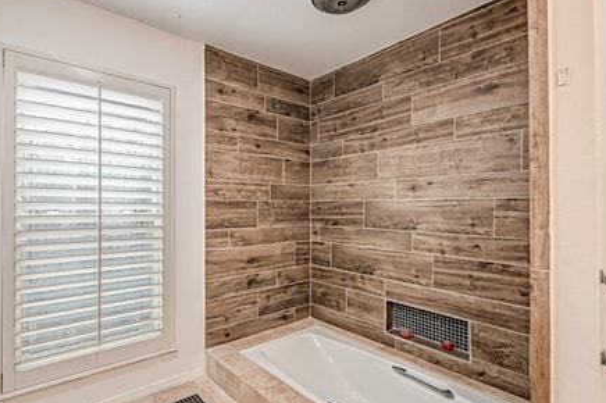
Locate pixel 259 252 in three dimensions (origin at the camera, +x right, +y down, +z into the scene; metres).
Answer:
(-0.38, 0.44, 2.74)

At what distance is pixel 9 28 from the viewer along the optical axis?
1.72 m

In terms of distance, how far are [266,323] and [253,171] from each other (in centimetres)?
129

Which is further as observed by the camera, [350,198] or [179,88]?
[350,198]

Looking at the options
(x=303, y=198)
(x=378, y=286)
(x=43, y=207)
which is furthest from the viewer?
(x=303, y=198)

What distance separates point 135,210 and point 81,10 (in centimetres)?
121

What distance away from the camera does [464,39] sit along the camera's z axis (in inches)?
90.3

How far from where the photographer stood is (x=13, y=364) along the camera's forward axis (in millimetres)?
1550

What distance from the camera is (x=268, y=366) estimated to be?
84.9 inches

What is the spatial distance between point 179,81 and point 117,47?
42 centimetres

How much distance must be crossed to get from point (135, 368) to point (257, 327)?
1.00m

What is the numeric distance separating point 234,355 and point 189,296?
54cm

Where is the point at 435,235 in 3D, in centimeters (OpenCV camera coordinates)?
(87, 25, 231)

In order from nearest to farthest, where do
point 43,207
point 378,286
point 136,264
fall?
point 43,207 → point 136,264 → point 378,286

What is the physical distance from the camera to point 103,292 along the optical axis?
1.86 meters

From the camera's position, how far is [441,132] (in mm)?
2339

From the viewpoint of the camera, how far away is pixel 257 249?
2.74 metres

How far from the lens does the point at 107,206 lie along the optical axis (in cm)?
193

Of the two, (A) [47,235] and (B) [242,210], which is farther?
(B) [242,210]

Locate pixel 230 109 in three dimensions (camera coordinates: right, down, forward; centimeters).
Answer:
(-59, -70, 264)

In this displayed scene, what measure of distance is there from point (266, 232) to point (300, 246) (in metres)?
0.43

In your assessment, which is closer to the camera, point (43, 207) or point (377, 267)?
point (43, 207)

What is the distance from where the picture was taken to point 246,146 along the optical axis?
2.72 m
